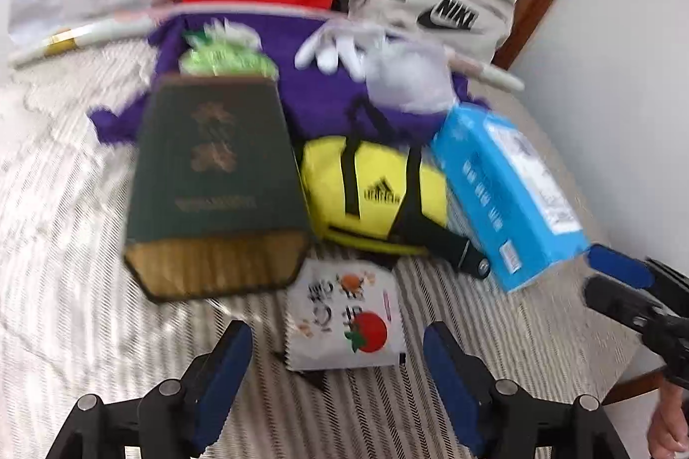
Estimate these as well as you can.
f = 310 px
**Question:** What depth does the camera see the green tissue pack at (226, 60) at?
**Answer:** 20.1 centimeters

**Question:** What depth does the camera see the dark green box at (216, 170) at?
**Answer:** 11.6 centimeters

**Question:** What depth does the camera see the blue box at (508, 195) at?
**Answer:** 19.8 centimeters

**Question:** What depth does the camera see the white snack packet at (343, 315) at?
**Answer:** 16.0 centimeters

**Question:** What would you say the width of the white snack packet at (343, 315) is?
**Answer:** 6.3 centimeters

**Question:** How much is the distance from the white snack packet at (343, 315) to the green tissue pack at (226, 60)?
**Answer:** 21.1 centimeters

